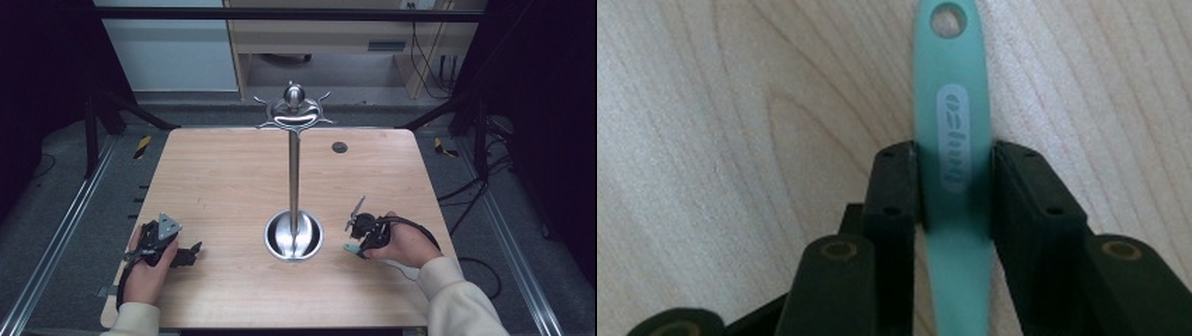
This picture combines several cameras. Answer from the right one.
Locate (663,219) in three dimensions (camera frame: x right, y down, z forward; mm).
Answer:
(-58, 13, 117)

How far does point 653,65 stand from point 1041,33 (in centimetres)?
9.3

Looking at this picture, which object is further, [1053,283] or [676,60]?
[676,60]

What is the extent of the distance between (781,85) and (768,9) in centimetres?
1.8

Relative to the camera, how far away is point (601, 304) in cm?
12.2

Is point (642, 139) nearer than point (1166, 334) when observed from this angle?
No

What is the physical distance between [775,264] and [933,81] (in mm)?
62

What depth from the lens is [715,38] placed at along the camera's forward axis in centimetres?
10.7

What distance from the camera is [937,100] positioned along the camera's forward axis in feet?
0.312

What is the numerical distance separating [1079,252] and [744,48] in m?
0.086

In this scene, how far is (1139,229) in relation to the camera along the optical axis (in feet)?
0.364

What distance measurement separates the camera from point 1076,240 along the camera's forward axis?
7.1 centimetres

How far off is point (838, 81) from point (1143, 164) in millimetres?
78

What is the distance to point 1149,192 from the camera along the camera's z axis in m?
0.109

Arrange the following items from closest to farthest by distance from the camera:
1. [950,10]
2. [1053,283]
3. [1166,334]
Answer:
1. [1166,334]
2. [1053,283]
3. [950,10]

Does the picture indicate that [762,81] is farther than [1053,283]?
Yes

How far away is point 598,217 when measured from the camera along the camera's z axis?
0.386 feet

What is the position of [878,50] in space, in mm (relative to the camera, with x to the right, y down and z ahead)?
(-4, -28, 105)

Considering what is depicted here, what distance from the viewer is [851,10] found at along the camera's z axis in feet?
0.341

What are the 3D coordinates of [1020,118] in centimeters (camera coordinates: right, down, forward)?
(3.1, -1.2, 10.7)

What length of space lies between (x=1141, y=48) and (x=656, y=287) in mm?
136

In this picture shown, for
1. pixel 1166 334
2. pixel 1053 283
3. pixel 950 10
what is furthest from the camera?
pixel 950 10

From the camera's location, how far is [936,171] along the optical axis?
0.090 metres
